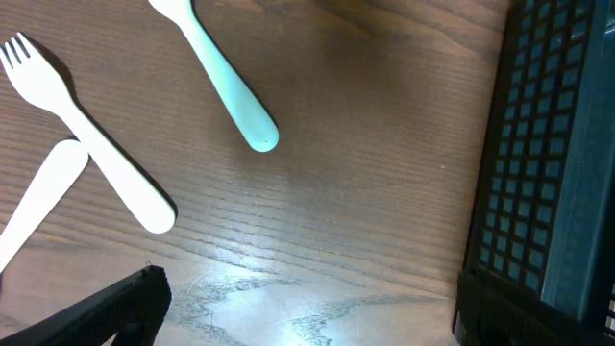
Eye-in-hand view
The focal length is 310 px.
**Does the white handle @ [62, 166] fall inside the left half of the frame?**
Yes

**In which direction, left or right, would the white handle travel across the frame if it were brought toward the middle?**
Right

